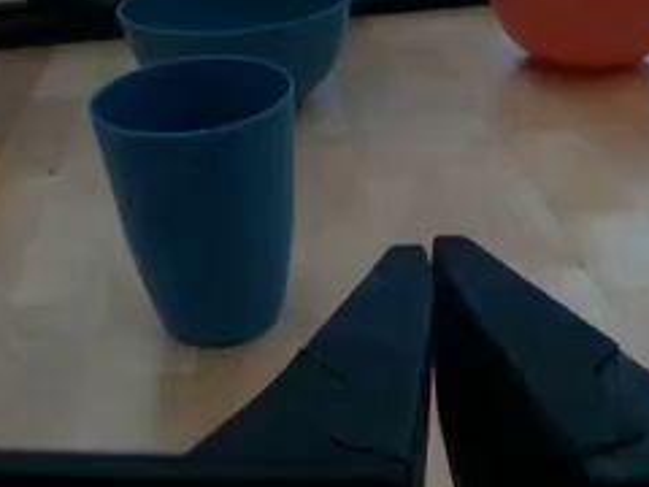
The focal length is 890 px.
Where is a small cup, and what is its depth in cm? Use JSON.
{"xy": [212, 263], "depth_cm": 32.6}
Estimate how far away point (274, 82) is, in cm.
34.7
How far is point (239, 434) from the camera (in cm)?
6.2
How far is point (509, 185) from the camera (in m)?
0.457
